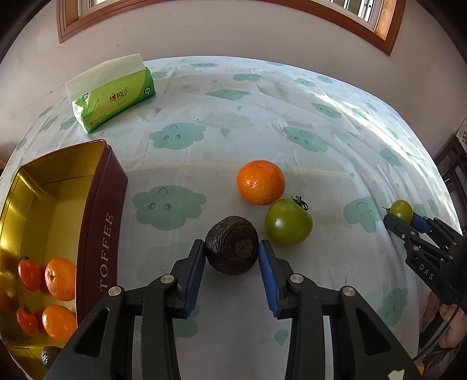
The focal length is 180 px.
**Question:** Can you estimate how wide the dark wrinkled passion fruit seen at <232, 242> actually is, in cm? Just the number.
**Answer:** 3.5

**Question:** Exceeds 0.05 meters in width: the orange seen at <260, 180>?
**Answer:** no

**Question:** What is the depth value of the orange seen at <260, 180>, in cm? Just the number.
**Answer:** 13.7

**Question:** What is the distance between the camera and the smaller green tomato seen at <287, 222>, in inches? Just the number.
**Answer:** 4.8

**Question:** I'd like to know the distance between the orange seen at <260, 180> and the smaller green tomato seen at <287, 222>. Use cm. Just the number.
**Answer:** 3.9

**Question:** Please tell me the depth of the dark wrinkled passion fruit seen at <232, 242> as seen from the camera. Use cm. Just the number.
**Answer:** 11.0

